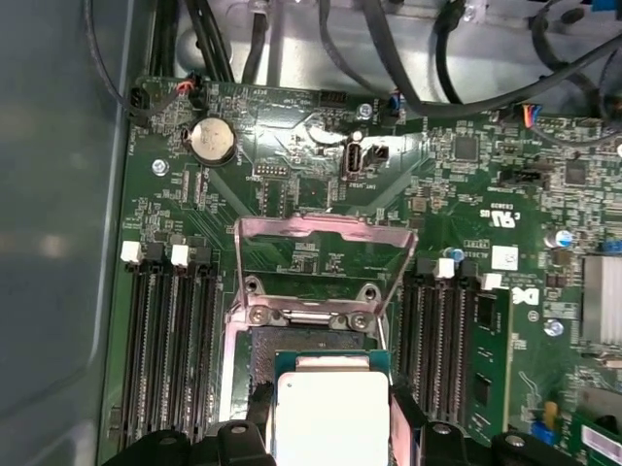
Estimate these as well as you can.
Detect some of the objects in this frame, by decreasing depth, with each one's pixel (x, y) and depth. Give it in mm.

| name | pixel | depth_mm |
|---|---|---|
| black cable | [259, 22] | 202 |
| black cable | [448, 18] | 199 |
| black cable | [213, 32] | 194 |
| black cable | [203, 42] | 194 |
| silver screw | [552, 327] | 188 |
| silver screw | [364, 111] | 187 |
| black cable | [544, 51] | 183 |
| silver screw | [159, 167] | 180 |
| silver screw | [360, 322] | 179 |
| black RAM slot | [205, 287] | 176 |
| black RAM slot | [181, 333] | 175 |
| black RAM slot | [156, 339] | 174 |
| black RAM slot | [140, 279] | 173 |
| green motherboard | [483, 323] | 171 |
| black cable | [94, 49] | 143 |
| black cable | [375, 17] | 130 |
| silver screw | [440, 428] | 109 |
| silver screw | [515, 441] | 102 |

